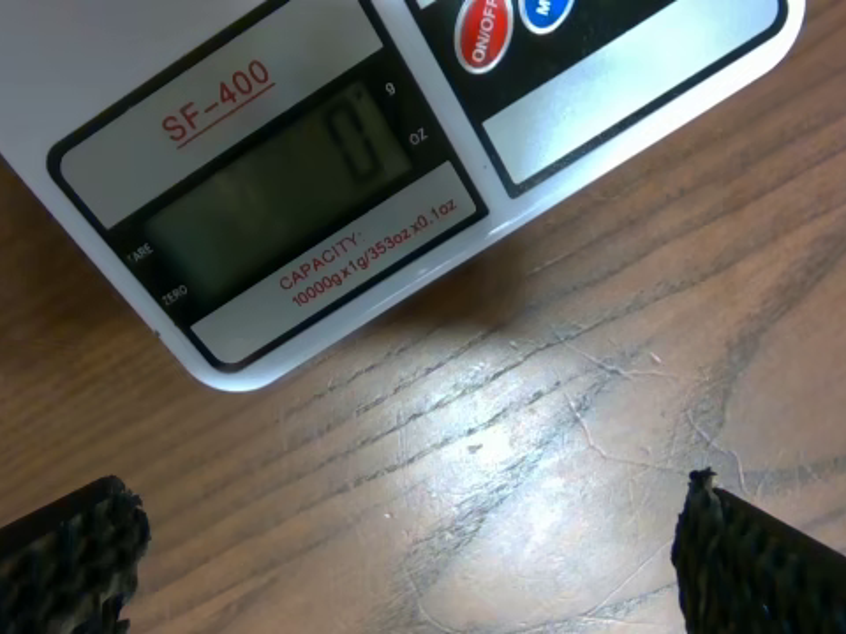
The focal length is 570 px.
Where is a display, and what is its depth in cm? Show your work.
Location: (268, 205)
Edges: (173, 267), (389, 127)
Size in pixels = √((389 − 173)² + (267 − 127)²) = 257 px
True size ≈ 5.2 cm
Distance from the camera = focal length × true size / size in pixels = 570 × 5.2 / 257 = 11.5 cm
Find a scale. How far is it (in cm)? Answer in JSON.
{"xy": [277, 150], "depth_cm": 11.2}
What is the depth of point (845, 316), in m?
0.151
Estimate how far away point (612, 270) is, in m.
0.143
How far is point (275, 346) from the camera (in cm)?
12.5
